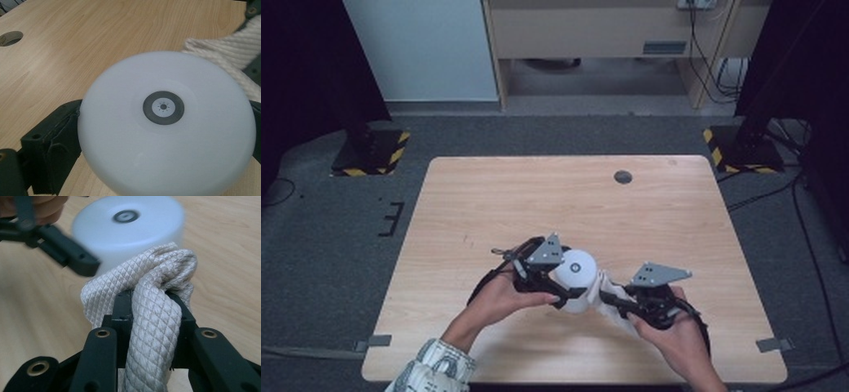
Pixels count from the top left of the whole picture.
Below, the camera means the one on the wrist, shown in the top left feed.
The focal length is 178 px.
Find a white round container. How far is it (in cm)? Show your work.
Position in the image: (166, 122)
Edges: (78, 123), (254, 123)
Span in the image = 254 - 78 = 176 px
Actual span ≈ 7.4 cm
Distance from the camera = focal length × actual span / span in the image = 178 × 7.4 / 176 = 7.5 cm
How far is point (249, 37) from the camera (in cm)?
11.3
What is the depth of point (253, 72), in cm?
11.7
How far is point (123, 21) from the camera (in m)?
0.351
